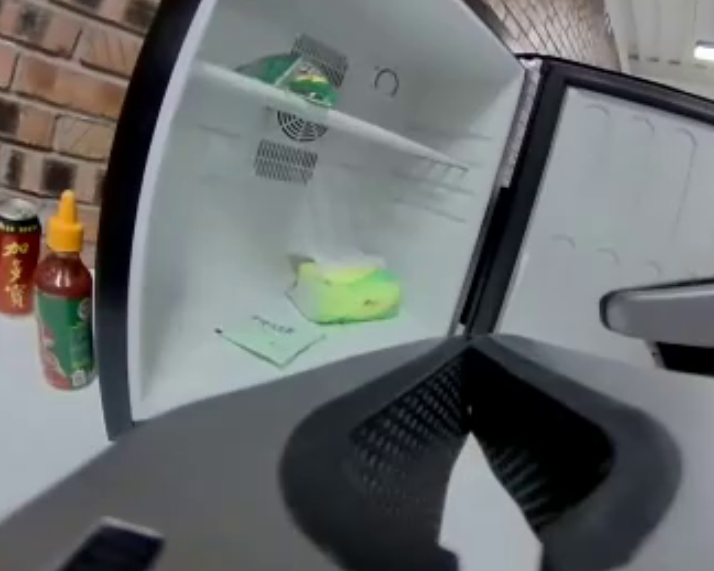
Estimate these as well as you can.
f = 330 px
1. Can you tell how far the surface at (x=221, y=307) is from the camera (mm)?
Around 407 mm.
2. Distance from the surface at (x=529, y=5) to the surface at (x=146, y=179) (mm)?
Best guess: 1299 mm.
3. The surface at (x=146, y=179) and the surface at (x=252, y=320): which one is nearer to the camera?
That's the surface at (x=146, y=179).
4. the camera and the surface at (x=172, y=175) more than 200 mm apart? Yes or no?
yes
5. Can you tell me which is farther away, the surface at (x=529, y=5) or the surface at (x=695, y=263)?
Probably the surface at (x=529, y=5).
6. Estimate depth: the surface at (x=276, y=192). Use mm.
462 mm.
7. Give the 3D distance separating the surface at (x=221, y=307) and the surface at (x=172, y=175). Use mm.
Somewhere around 161 mm.
